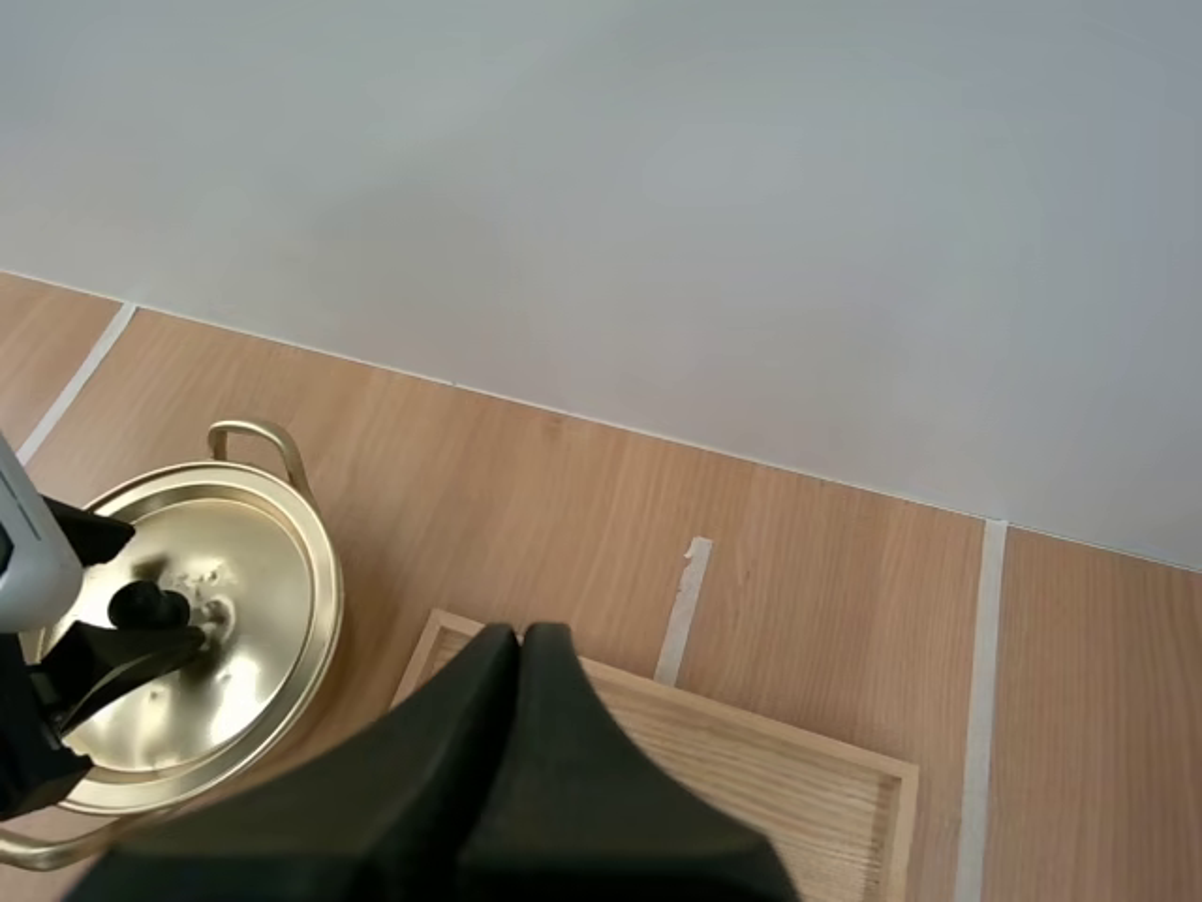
What width must the gripper clear to close on the dark round knob? Answer: about 2.1 centimetres
Find the depth of the wooden tray. Answer: about 35.7 centimetres
Estimate how far the dark round knob at column 139, row 606 lies from the wooden tray at column 832, row 803 in the physical scene. Answer: about 34.2 centimetres
